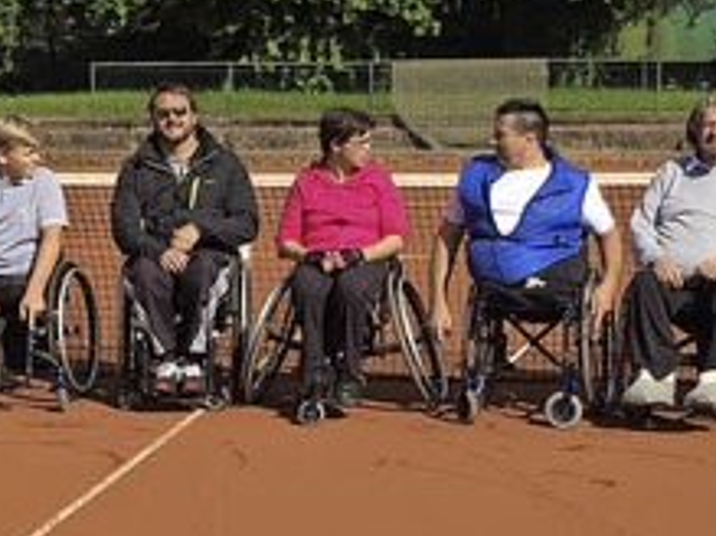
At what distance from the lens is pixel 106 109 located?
86.6 feet

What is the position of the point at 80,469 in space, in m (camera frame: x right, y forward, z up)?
(-0.86, 6.29, -0.62)

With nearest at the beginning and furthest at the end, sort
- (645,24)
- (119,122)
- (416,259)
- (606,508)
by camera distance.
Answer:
1. (606,508)
2. (416,259)
3. (119,122)
4. (645,24)

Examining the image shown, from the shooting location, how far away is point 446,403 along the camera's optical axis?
24.0 ft

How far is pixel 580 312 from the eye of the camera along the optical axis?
685 centimetres

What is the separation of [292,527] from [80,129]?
20.7 meters

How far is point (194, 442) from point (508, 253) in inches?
50.0

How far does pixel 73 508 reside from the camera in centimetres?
574

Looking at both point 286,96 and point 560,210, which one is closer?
point 560,210

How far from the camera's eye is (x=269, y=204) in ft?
56.4

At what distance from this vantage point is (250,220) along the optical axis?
737cm

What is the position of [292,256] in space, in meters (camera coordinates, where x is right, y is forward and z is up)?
(-0.23, 7.22, 0.04)

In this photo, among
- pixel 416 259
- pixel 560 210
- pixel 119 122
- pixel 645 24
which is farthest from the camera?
pixel 645 24

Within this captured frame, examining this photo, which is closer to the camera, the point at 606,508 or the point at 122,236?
the point at 606,508

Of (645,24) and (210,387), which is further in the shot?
(645,24)

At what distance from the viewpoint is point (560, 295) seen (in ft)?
22.7

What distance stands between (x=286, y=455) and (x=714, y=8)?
33.3 meters

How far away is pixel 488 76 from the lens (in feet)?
85.7

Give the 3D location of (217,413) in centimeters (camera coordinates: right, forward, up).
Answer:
(-50, 724, -52)

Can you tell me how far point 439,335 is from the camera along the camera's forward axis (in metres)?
7.02

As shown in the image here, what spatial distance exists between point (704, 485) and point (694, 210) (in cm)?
124

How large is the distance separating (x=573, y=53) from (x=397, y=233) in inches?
980

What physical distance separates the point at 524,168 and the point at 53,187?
1.79 metres
